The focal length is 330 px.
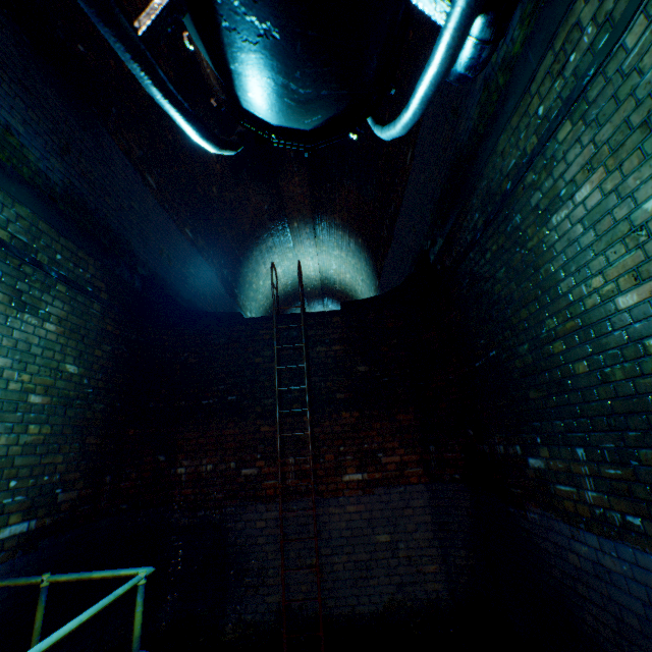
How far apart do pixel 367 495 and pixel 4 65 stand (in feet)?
20.3

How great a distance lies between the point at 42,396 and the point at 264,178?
7346 mm

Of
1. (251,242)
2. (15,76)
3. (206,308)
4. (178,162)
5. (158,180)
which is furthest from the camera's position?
(251,242)

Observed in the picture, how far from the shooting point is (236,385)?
4.99 metres

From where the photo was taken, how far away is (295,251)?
1223 centimetres

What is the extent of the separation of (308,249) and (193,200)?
17.8 ft

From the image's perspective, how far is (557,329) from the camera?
94.8 inches

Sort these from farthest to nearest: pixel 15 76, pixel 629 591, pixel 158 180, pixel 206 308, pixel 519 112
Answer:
pixel 206 308, pixel 158 180, pixel 15 76, pixel 519 112, pixel 629 591

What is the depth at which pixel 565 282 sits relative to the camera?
7.50ft

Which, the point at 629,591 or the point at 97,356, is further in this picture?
the point at 97,356

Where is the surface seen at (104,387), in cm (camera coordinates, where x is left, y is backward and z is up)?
(280, -412, -78)

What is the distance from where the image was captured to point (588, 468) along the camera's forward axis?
223 cm

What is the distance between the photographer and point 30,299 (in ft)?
10.5

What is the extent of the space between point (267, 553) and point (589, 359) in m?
4.29

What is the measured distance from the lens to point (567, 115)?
213 centimetres

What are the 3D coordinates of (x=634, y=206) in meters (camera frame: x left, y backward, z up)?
(-1.65, -1.74, 0.64)

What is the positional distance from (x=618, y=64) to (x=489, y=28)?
4.26 ft

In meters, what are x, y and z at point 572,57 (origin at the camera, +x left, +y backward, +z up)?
(-1.56, -2.06, 1.70)

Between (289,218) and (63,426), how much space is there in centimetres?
844

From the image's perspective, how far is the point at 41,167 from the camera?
11.4ft

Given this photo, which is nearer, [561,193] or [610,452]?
[610,452]

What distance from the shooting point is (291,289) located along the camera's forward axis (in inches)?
598

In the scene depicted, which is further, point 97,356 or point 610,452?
point 97,356
